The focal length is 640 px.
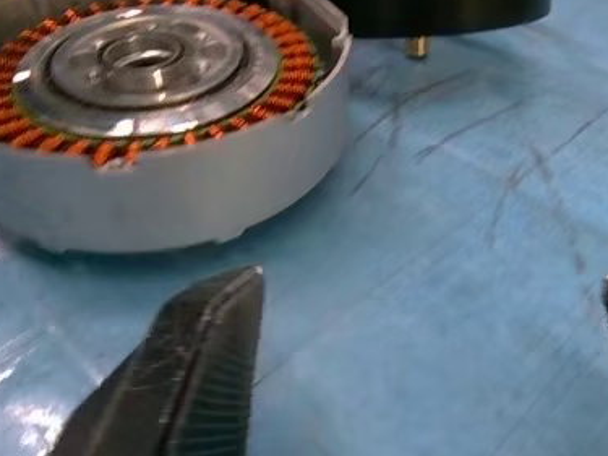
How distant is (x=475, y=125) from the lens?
175mm

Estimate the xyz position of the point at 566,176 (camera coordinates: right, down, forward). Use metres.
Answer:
(0.067, -0.013, 0.158)

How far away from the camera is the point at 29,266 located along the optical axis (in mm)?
141

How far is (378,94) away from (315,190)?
1.82 inches

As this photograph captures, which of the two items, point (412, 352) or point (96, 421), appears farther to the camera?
point (412, 352)

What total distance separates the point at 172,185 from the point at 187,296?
3.7cm

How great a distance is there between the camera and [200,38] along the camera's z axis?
158mm

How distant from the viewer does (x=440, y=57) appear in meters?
0.20

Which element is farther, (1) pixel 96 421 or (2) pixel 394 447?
(2) pixel 394 447

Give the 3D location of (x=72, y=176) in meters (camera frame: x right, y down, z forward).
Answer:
(-0.041, -0.009, 0.118)

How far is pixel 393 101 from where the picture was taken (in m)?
0.18

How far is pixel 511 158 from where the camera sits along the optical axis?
0.538 feet

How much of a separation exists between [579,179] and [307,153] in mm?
72

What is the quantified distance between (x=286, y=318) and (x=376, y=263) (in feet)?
0.08

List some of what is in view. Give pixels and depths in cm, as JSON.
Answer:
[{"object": "open housing", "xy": [138, 119], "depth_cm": 13.5}]

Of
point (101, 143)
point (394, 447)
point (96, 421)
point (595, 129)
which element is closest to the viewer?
point (96, 421)

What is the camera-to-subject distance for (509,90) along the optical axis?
7.39 inches

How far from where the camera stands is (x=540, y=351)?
0.12m
